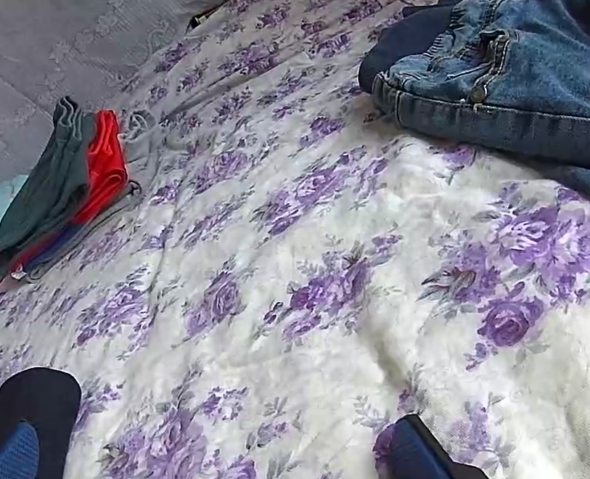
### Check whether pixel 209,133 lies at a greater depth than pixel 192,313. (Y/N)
Y

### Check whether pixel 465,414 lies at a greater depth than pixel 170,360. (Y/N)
N

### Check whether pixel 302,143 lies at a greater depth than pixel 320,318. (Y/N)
Y

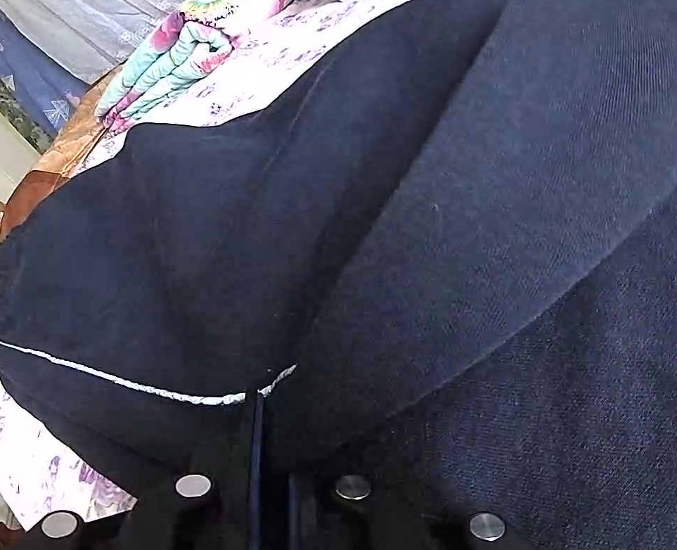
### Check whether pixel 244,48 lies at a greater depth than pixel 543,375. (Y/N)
Y

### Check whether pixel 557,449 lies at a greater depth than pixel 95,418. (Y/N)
N

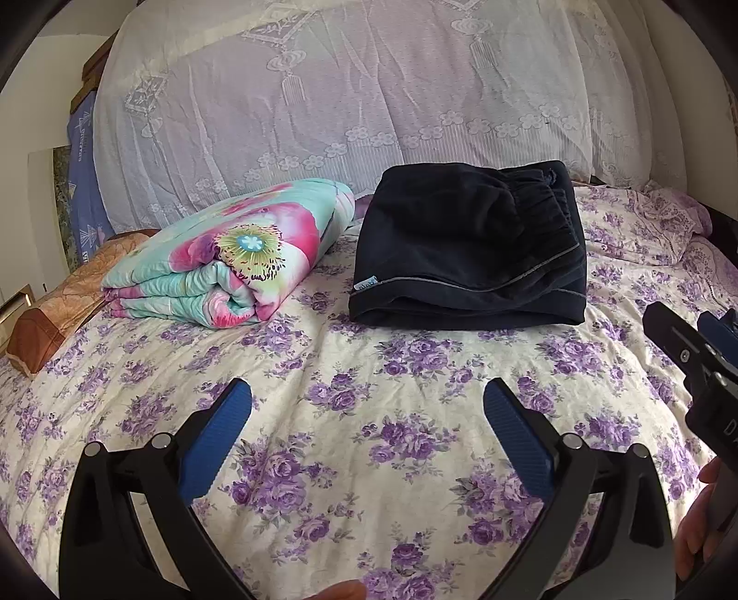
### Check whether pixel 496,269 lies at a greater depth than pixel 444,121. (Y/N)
N

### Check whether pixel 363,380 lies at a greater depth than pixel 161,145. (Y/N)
N

